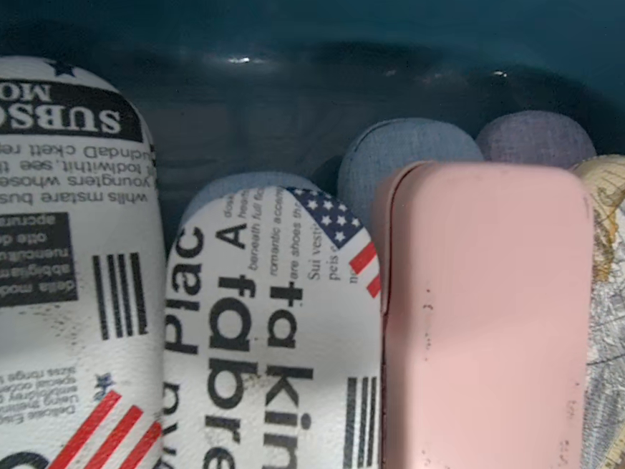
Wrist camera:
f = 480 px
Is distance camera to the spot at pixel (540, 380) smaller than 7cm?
no
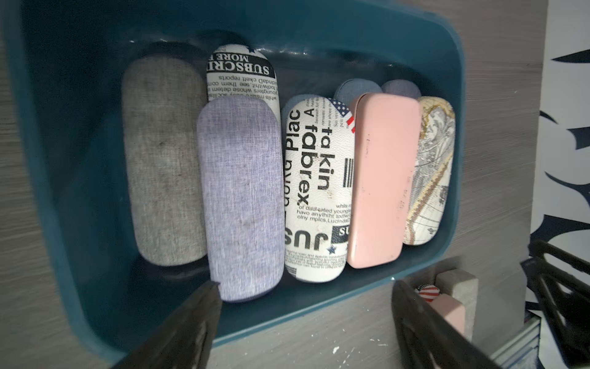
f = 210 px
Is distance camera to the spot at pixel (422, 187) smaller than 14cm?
no
